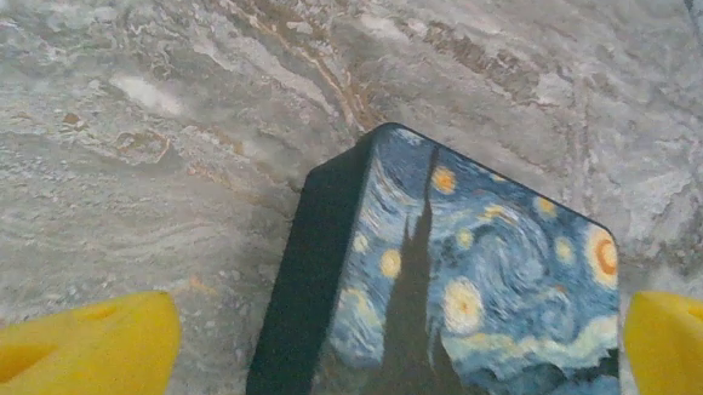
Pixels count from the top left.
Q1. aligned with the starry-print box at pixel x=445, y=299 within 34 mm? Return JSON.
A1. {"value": false}

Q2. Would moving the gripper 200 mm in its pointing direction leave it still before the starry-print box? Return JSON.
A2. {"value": false}

